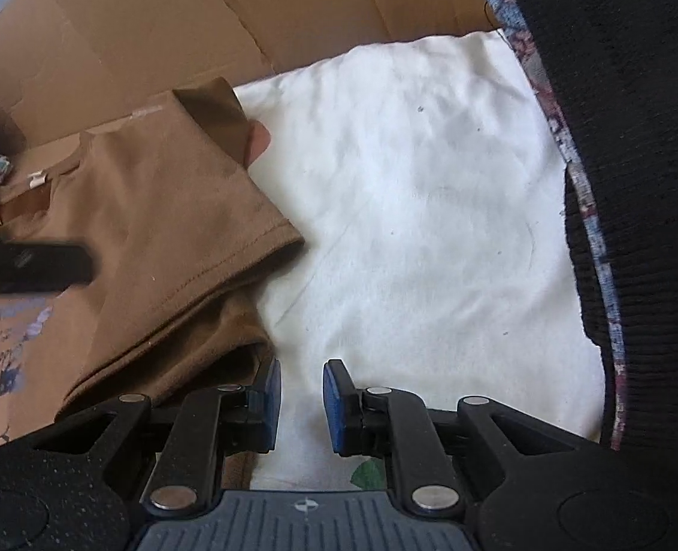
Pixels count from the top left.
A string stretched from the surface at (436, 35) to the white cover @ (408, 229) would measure 180mm.
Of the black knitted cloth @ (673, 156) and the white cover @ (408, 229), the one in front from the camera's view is the black knitted cloth.
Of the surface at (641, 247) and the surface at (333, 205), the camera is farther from the surface at (333, 205).
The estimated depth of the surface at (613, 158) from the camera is 100mm.
